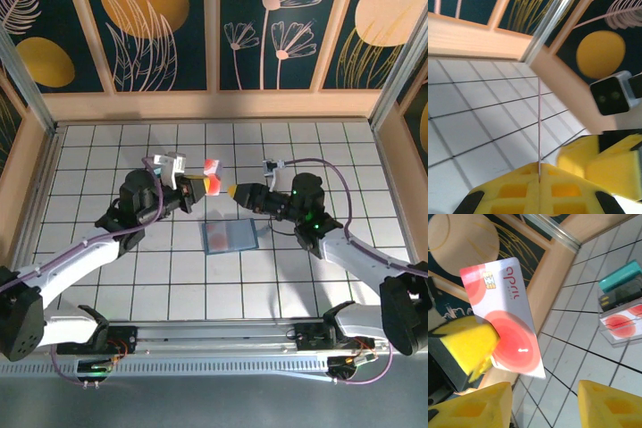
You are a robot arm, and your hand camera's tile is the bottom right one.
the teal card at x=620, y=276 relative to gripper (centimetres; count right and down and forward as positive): +14.7, -0.5, +26.8
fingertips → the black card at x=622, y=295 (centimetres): 28.7
